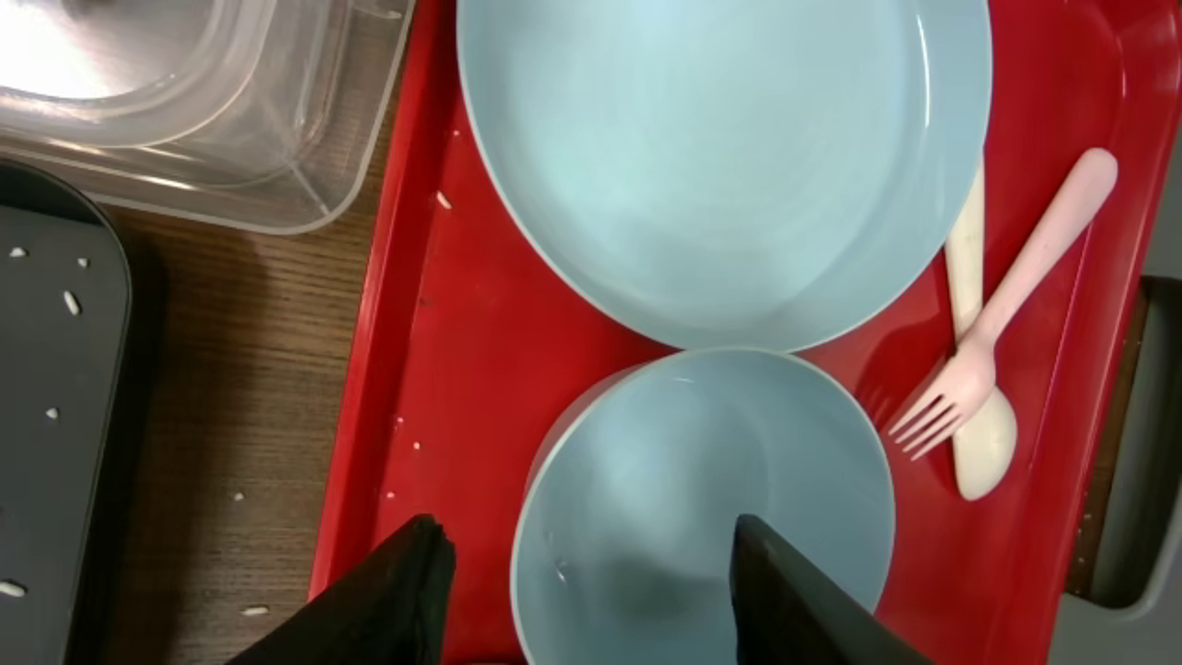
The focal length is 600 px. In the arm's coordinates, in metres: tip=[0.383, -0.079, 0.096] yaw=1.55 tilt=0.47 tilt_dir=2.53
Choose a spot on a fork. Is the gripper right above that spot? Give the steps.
Fork: at (953, 396)
Going straight down, the gripper lands at: (502, 415)
Error right in the picture: about 0.165 m
Error up in the picture: about 0.003 m
Picture right, in the arm's axes = (cos(yaw), sin(yaw)) = (cos(1.55), sin(1.55)) = (0.021, 1.000)
Picture up, in the arm's axes = (-sin(yaw), cos(yaw)) = (-1.000, 0.021)
Move = error right * picture right + error up * picture up = 0.165 * (0.021, 1.000) + 0.003 * (-1.000, 0.021) = (0.000, 0.165) m
Goal = tip + move = (0.383, -0.079) + (0.000, 0.165) = (0.383, 0.086) m
Length of the move = sqrt(0.000^2 + 0.165^2) = 0.165 m
Lined up (within 0.02 m)? 0.165 >= 0.02, so no
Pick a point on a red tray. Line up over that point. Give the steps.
Red tray: at (482, 348)
Going straight down, the gripper lands at: (502, 415)
Error right in the picture: about -0.006 m
Error up in the picture: about 0.023 m
Picture right, in the arm's axes = (cos(yaw), sin(yaw)) = (cos(1.55), sin(1.55)) = (0.021, 1.000)
Picture up, in the arm's axes = (-sin(yaw), cos(yaw)) = (-1.000, 0.021)
Move = error right * picture right + error up * picture up = -0.006 * (0.021, 1.000) + 0.023 * (-1.000, 0.021) = (-0.023, -0.006) m
Goal = tip + move = (0.383, -0.079) + (-0.023, -0.006) = (0.360, -0.085) m
Length of the move = sqrt((-0.023)^2 + (-0.006)^2) = 0.024 m
Lined up before the move (within 0.02 m)? 0.024 >= 0.02, so no
